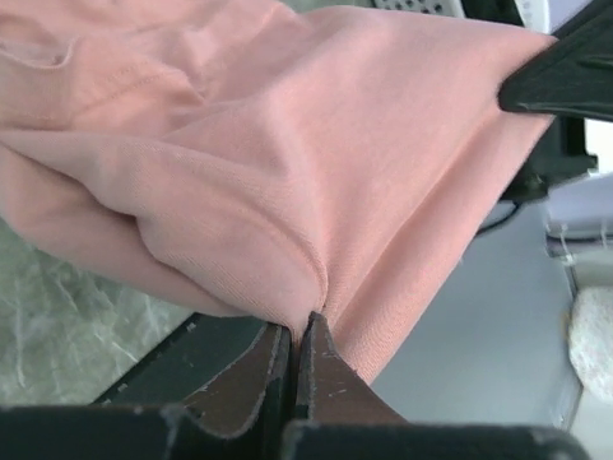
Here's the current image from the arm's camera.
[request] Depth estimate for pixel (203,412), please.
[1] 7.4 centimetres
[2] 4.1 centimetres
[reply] [1]
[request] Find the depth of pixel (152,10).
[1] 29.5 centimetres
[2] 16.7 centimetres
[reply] [1]
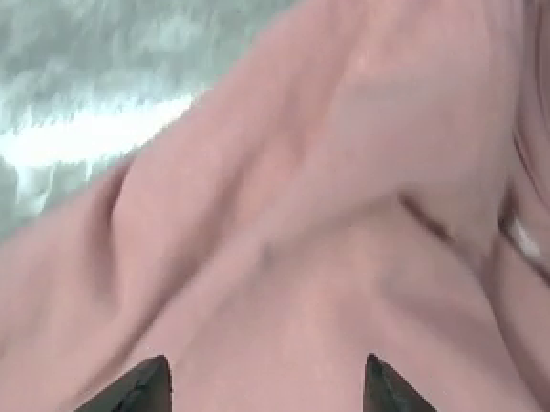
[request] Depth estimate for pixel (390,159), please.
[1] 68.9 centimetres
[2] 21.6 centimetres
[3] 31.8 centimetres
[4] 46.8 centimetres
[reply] [2]
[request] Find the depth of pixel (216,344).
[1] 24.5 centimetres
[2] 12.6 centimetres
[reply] [1]
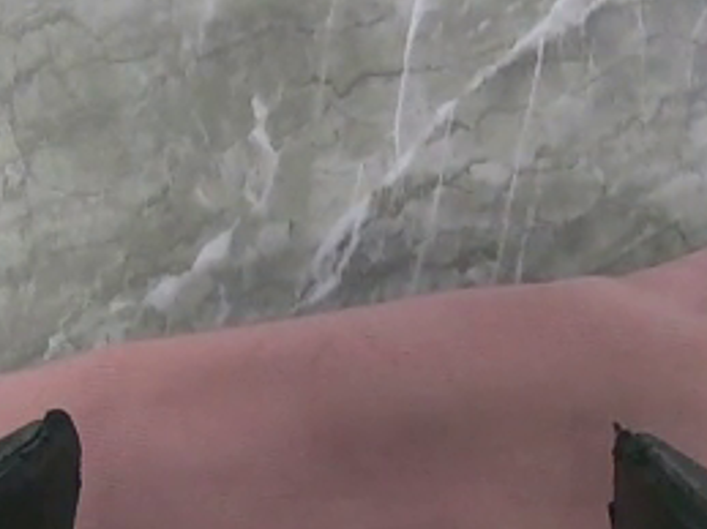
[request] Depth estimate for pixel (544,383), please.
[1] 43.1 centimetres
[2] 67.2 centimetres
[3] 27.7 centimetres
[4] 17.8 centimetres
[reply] [4]
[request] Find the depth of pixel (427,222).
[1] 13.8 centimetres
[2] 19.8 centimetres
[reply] [2]
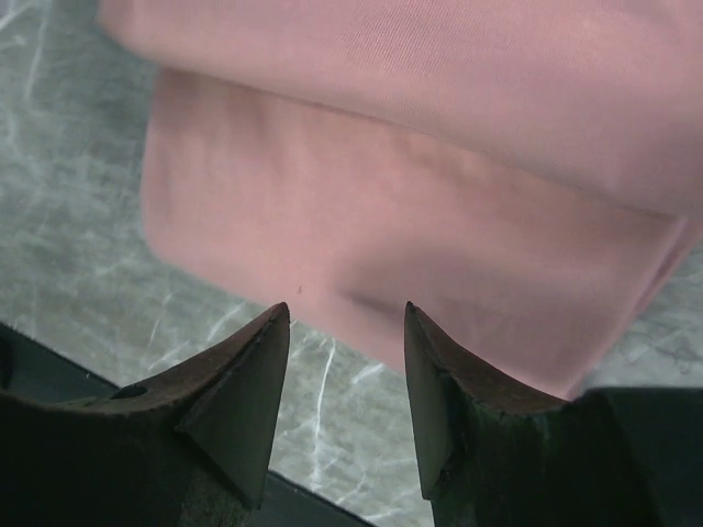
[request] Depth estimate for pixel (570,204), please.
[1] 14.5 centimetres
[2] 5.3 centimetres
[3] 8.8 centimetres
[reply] [1]
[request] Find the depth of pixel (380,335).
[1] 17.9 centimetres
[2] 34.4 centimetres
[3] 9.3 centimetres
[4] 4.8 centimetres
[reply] [1]
